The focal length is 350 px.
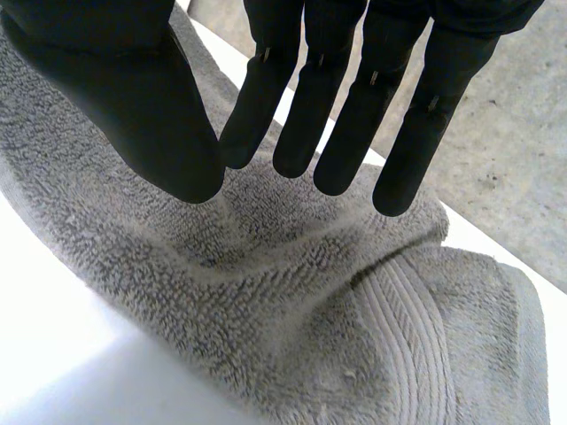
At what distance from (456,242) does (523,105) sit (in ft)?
0.74

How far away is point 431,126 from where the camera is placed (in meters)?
0.12

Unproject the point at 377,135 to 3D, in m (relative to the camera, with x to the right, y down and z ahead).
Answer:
(0.179, -0.137, 0.640)

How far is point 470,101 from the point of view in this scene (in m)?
0.55

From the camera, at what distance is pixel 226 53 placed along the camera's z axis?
2.304 ft

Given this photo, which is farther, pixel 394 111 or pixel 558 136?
pixel 394 111

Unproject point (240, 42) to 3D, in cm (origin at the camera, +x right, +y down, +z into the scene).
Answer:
(-9.0, -37.8, 78.8)

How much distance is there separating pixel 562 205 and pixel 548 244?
0.199 ft

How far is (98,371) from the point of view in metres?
0.12

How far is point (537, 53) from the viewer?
0.49m

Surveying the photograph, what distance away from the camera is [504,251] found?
1.770ft

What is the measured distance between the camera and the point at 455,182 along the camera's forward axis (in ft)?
1.89

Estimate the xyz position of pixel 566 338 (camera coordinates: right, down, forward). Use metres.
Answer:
(0.298, 0.135, 0.361)

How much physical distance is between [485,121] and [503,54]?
0.321ft

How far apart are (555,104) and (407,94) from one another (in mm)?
209

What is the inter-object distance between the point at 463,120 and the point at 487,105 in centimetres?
3.8

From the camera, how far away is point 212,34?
0.80 metres

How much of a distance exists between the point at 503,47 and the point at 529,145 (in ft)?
0.49

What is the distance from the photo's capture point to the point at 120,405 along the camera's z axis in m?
0.11
